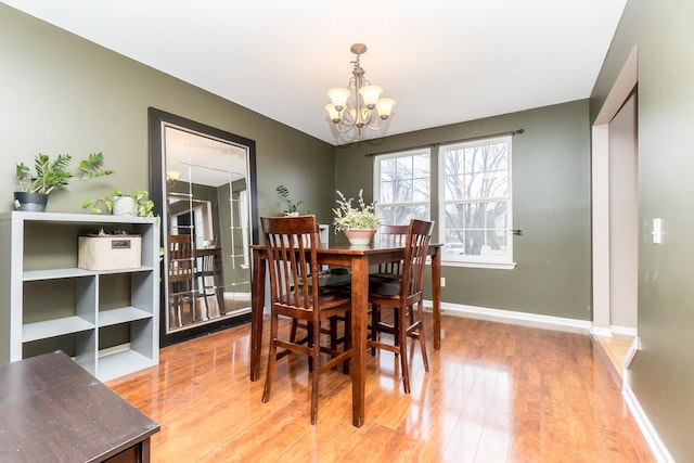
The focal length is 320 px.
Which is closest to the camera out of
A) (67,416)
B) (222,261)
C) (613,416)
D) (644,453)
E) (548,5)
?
(67,416)

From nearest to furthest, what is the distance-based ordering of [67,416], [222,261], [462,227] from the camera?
1. [67,416]
2. [222,261]
3. [462,227]

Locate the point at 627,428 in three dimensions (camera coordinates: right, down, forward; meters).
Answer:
(1.45, 1.02, 1.64)

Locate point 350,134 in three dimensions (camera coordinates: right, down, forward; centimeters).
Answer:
(6, -144, 472)

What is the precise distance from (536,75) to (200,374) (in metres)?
3.80

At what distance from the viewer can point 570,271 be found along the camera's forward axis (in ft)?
11.3

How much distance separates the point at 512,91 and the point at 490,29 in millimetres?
1168

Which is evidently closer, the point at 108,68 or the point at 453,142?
the point at 108,68

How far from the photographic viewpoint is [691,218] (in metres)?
1.20

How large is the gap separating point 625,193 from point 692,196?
2.24 metres

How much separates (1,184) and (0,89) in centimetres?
62

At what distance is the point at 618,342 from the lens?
2.86m

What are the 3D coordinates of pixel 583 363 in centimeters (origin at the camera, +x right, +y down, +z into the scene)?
(182, 102, 243)

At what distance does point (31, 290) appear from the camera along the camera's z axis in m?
2.15

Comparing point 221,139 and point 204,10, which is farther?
point 221,139

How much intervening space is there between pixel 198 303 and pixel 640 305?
11.1ft

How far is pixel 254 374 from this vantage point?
7.03 ft

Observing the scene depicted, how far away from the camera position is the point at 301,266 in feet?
5.69

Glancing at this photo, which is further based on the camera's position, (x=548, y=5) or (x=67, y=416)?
(x=548, y=5)

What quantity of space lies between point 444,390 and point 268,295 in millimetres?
2366

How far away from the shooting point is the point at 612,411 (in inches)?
70.5

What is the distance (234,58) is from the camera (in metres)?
2.69

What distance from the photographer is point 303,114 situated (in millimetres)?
3916
